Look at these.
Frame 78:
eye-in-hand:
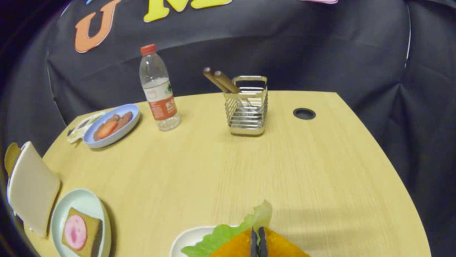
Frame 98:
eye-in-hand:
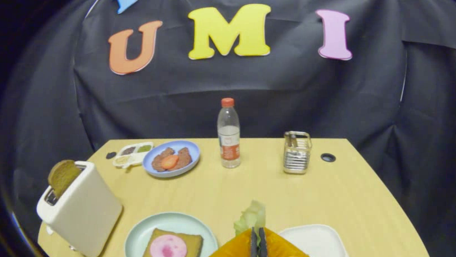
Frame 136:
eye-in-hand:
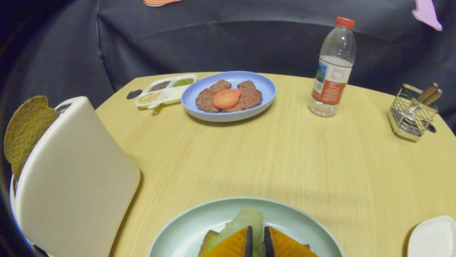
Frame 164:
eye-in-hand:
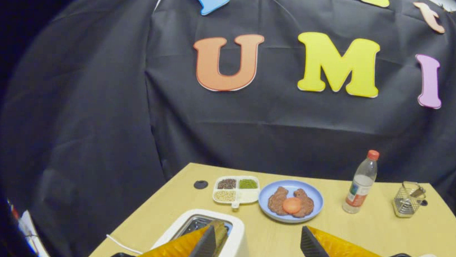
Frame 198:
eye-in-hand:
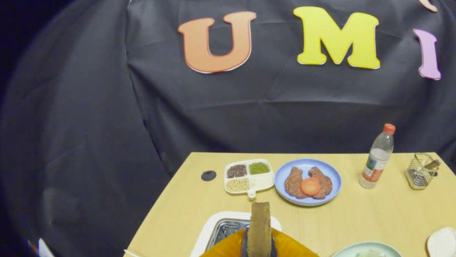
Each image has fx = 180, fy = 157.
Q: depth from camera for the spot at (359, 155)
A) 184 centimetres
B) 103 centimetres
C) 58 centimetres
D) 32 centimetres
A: C) 58 centimetres
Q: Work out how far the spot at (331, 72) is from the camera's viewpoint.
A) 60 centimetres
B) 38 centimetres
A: A) 60 centimetres
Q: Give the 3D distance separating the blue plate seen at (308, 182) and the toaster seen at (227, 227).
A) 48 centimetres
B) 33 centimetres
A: B) 33 centimetres
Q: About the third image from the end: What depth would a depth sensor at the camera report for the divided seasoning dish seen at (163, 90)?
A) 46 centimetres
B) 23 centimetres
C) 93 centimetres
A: A) 46 centimetres
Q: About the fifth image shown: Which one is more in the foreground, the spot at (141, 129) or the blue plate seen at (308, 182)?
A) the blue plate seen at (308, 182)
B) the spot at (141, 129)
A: A) the blue plate seen at (308, 182)
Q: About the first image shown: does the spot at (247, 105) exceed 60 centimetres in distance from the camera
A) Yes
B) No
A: B) No
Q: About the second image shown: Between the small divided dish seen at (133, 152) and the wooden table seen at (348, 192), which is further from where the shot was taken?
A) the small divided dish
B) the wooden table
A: A) the small divided dish
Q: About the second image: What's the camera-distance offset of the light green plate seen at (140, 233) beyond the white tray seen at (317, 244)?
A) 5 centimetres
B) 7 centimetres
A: A) 5 centimetres
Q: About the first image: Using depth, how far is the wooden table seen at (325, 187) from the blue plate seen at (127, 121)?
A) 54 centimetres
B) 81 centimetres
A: A) 54 centimetres
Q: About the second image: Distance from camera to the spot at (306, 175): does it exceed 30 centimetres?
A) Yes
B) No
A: A) Yes
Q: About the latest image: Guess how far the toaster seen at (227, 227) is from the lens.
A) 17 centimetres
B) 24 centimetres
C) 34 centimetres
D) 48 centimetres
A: B) 24 centimetres
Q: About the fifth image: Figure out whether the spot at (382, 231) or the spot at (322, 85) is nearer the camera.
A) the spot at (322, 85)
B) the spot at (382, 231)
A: B) the spot at (382, 231)
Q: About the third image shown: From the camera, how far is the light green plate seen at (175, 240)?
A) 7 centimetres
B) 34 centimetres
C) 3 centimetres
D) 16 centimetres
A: D) 16 centimetres
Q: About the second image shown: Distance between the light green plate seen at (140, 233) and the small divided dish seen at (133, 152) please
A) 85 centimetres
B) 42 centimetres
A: B) 42 centimetres
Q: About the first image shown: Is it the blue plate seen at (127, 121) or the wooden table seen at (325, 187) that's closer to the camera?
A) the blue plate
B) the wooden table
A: B) the wooden table
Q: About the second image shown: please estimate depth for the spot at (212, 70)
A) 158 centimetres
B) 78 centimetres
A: B) 78 centimetres
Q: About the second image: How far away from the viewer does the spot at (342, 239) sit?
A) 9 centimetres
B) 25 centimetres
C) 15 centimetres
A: B) 25 centimetres
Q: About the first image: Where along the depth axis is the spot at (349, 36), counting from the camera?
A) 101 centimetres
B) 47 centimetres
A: B) 47 centimetres
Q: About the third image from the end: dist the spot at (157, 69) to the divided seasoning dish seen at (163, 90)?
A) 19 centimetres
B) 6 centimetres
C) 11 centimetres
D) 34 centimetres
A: D) 34 centimetres
